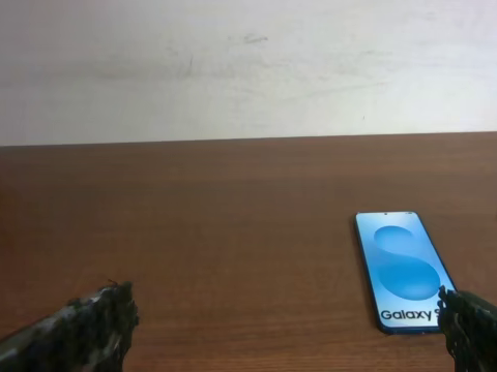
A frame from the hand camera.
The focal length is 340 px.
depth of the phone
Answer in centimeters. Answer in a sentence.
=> The image puts the phone at a depth of 31.8 cm.
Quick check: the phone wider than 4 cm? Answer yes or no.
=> Yes.
